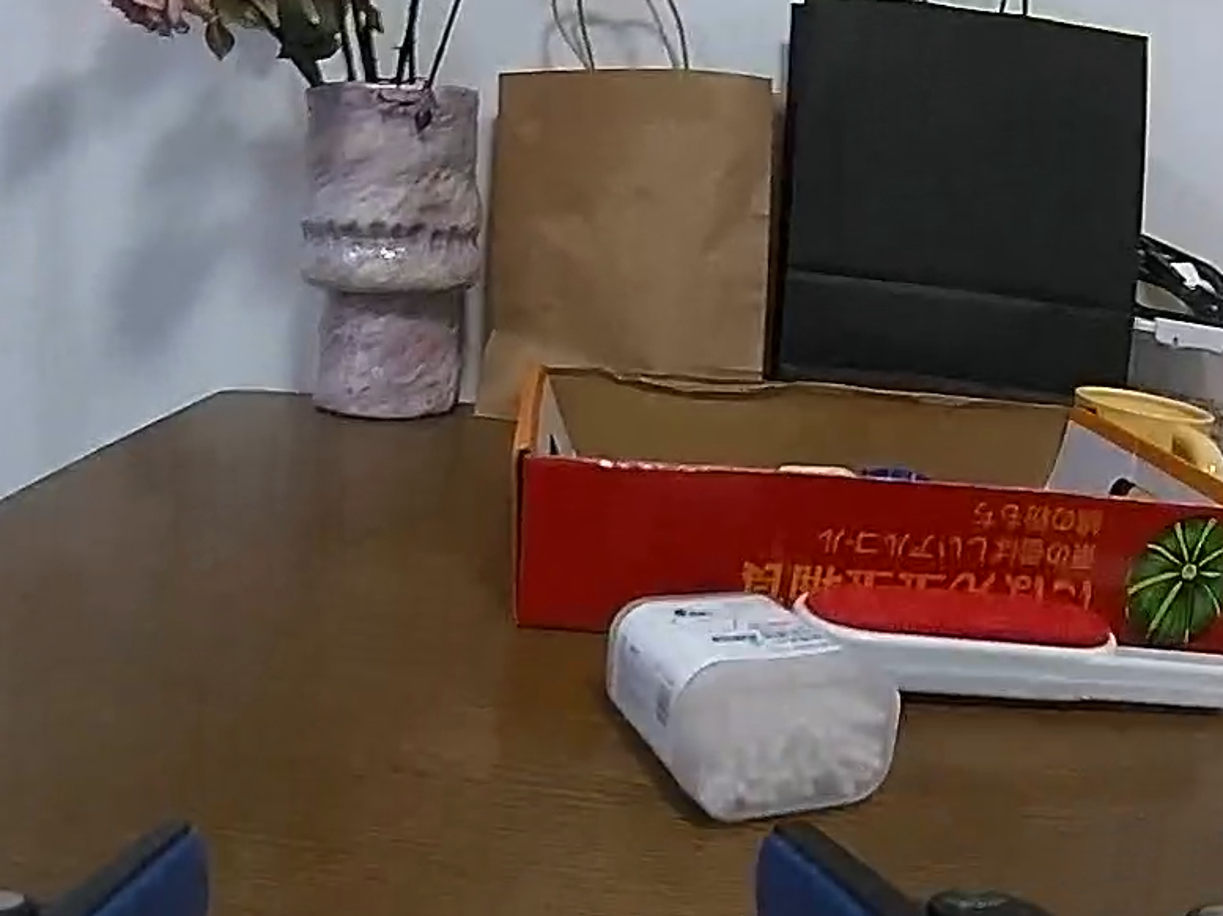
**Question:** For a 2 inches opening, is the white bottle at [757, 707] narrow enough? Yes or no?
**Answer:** No.

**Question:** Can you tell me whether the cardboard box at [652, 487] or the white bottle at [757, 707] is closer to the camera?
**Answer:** Pretty sure it's the white bottle.

